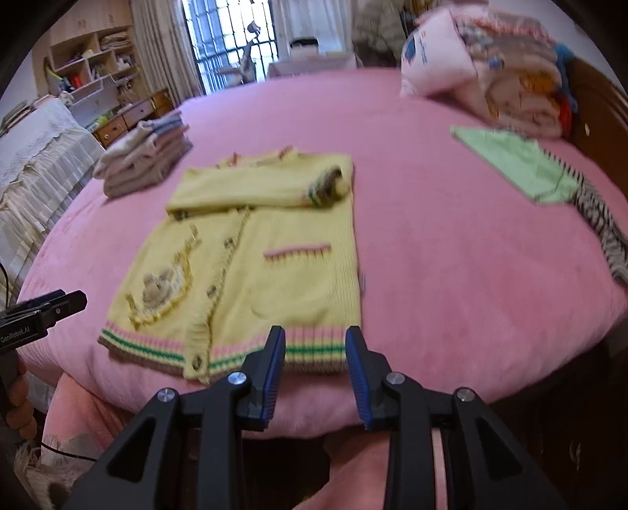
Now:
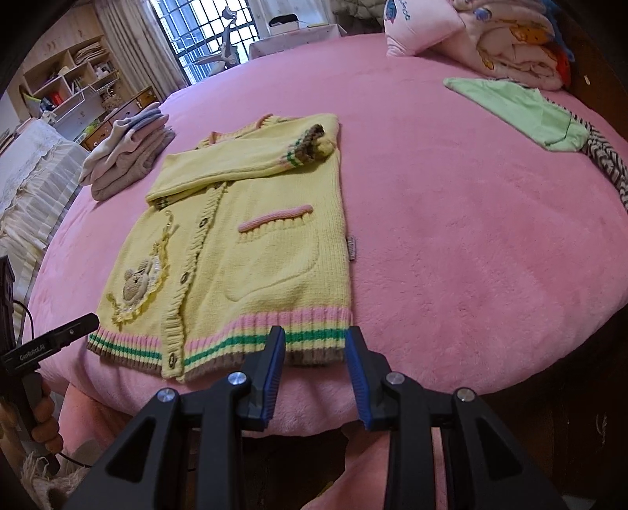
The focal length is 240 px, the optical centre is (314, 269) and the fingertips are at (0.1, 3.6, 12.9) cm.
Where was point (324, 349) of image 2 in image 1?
[341, 361]
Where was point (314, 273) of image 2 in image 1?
[333, 301]
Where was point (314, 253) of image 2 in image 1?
[334, 285]
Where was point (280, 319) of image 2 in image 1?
[305, 335]
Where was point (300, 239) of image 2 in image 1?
[321, 272]
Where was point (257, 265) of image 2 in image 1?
[282, 289]
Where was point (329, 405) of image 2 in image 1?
[334, 407]
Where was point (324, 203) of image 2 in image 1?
[341, 242]
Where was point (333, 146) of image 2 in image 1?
[348, 188]
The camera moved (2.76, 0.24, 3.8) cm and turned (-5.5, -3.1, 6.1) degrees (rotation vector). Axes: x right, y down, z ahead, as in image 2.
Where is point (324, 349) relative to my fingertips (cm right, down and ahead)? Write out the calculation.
Same point in image 1: (341, 361)
Lens distortion: small
Corrected for the turn = (341, 361) rotated by (5.5, 3.1, -6.1) degrees = (361, 332)
Disparity in x = 361 - 324 = 37 px
Pixels from centre = 361 - 314 = 47 px
Depth = (focal length * move right - pixels from centre * move ahead) / disparity = (240 * 2.76 - 47 * 3.8) / 37 = (662.4 - 178.6) / 37 = 483.8 / 37 = 13.1 cm
Right of the camera = (x - centre x) * depth / focal length = (324 - 314) * 13.1 / 240 = 0.5 cm
Down from the camera = (y - centre y) * depth / focal length = (349 - 269) * 13.1 / 240 = 4.4 cm
Offset = (right, down, depth) - fingertips = (0.5, 4.4, 13.1) - (0.1, 3.6, 12.9) = (0.4, 0.8, 0.2) cm
Is that point where the fingertips would close? yes
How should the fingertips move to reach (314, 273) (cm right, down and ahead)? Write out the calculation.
Same point in image 1: (333, 301)
Lens distortion: small
Corrected for the turn = (333, 301) rotated by (5.5, 3.1, -6.1) degrees = (348, 275)
Disparity in x = 348 - 314 = 34 px
Pixels from centre = 348 - 314 = 34 px
Depth = (focal length * move right - pixels from centre * move ahead) / disparity = (240 * 2.76 - 34 * 3.8) / 34 = (662.4 - 129.2) / 34 = 533.2 / 34 = 15.7 cm
Right of the camera = (x - centre x) * depth / focal length = (314 - 314) * 15.7 / 240 = 0.0 cm
Down from the camera = (y - centre y) * depth / focal length = (273 - 269) * 15.7 / 240 = 0.3 cm
Offset = (right, down, depth) - fingertips = (0.0, 0.3, 15.7) - (0.1, 3.6, 12.9) = (-0.1, -3.3, 2.8) cm
Is that point where the fingertips would close? no
